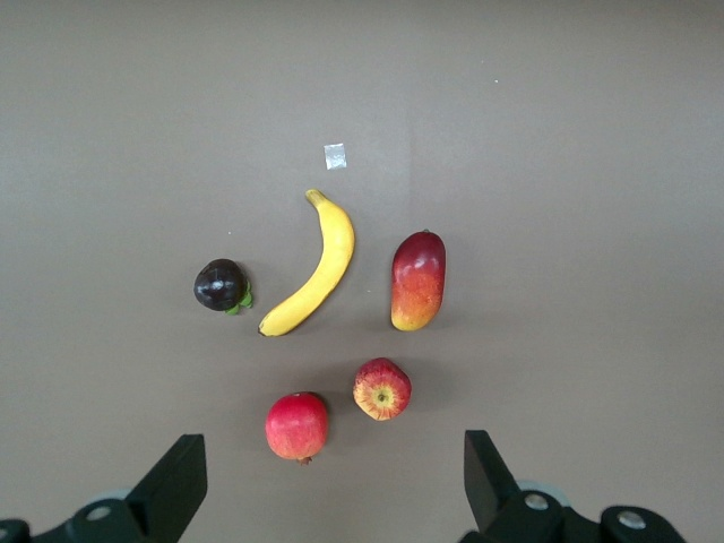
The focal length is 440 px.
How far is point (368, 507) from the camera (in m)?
0.60
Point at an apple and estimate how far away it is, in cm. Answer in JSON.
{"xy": [382, 388], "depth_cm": 51.4}
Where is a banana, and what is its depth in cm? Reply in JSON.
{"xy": [332, 268], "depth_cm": 52.3}
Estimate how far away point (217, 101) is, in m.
0.53
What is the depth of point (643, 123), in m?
0.53
